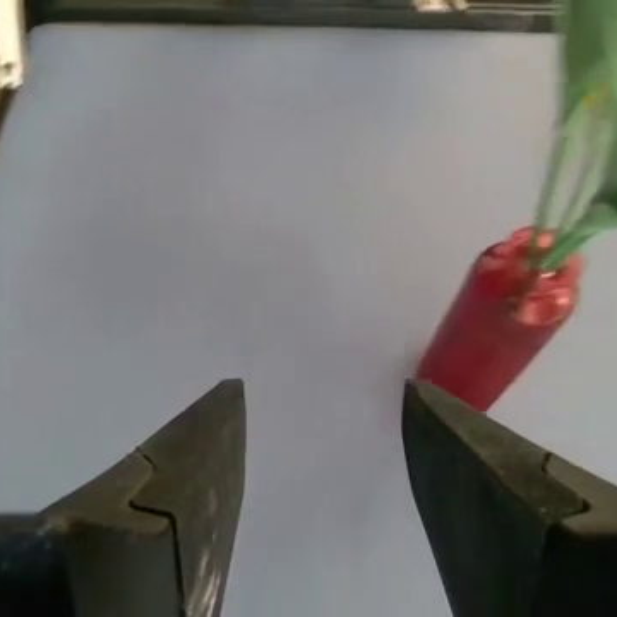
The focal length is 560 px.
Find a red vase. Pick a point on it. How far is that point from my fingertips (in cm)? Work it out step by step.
Where the fingertips would meet: at (328, 407), depth ≈ 10.9 cm
Red vase: at (513, 305), depth ≈ 25.3 cm
Forward = object depth - fingertip depth = 25.3 - 10.9 = 14.4 cm
Right of the fingertips ≈ 9.9 cm
Down from the fingertips ≈ -2.2 cm
Distance = √(forward² + right² + down²) = √(14.4² + 9.9² + (-2.2)²) = 17.6 cm
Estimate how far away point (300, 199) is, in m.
0.444
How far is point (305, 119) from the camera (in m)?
0.500
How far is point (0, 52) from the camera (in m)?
0.506
